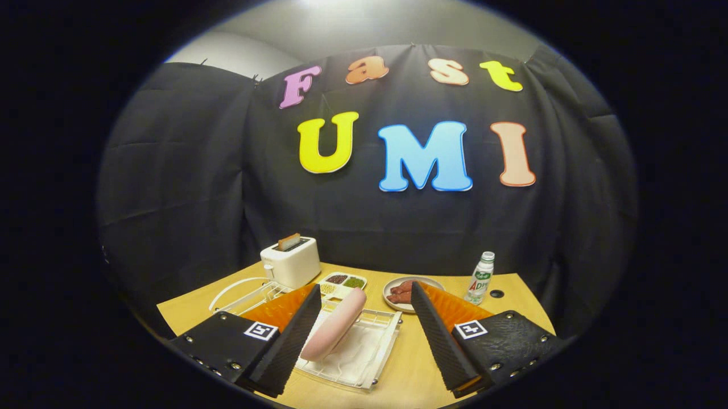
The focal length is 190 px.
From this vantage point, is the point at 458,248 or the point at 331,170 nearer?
the point at 458,248

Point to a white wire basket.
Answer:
(242, 292)

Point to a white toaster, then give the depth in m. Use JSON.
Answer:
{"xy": [290, 262], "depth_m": 0.523}

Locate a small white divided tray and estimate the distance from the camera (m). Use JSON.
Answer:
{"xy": [341, 278], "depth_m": 0.637}

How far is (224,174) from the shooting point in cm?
79.4

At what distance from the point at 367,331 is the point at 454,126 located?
32.03 inches

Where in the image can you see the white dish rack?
(364, 355)

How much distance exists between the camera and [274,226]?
2.930ft

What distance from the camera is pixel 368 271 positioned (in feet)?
2.362

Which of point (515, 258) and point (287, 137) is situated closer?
point (515, 258)

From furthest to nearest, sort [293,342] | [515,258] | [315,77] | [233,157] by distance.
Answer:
[233,157] → [315,77] → [515,258] → [293,342]

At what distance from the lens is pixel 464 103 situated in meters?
0.562

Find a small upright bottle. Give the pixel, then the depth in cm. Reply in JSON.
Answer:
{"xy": [480, 278], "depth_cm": 40.1}

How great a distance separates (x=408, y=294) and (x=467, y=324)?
1.634 ft

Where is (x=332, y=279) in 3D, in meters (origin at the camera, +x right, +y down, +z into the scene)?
(-0.135, 0.281, 0.625)

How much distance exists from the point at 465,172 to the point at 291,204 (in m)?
0.772

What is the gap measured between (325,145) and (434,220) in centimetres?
57.9

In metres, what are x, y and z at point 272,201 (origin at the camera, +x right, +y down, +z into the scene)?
(-0.502, -0.064, 0.873)

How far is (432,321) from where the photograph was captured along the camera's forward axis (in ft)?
0.288

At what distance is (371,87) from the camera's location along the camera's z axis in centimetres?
66.1

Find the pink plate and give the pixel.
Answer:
[335,324]

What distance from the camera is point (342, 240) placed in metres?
0.781

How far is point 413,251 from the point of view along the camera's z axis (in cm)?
69.8
